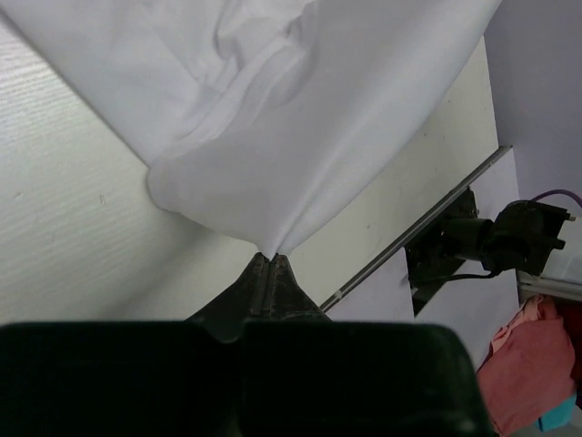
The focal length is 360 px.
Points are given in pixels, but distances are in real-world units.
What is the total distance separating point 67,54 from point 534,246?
0.501 m

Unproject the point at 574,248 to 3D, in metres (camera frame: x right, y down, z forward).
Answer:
(0.332, 0.030, 0.404)

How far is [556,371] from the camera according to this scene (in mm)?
730

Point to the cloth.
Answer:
(300, 127)

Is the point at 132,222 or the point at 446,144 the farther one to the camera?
the point at 446,144

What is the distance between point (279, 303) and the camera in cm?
9.1

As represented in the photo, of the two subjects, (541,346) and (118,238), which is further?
(541,346)

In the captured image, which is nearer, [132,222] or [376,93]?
[376,93]

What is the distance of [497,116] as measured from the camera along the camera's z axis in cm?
67.7

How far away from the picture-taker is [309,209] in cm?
15.2

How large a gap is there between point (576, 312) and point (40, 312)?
0.943m

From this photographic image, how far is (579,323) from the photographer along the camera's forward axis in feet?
2.427

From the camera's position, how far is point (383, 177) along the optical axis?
1.492 feet

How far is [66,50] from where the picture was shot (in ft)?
0.769

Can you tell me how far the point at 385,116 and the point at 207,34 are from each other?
186 mm

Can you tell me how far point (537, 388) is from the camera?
0.720m

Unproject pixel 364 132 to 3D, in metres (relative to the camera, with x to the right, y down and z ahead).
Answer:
(0.037, -0.041, 0.163)

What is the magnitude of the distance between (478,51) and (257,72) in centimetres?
49.2
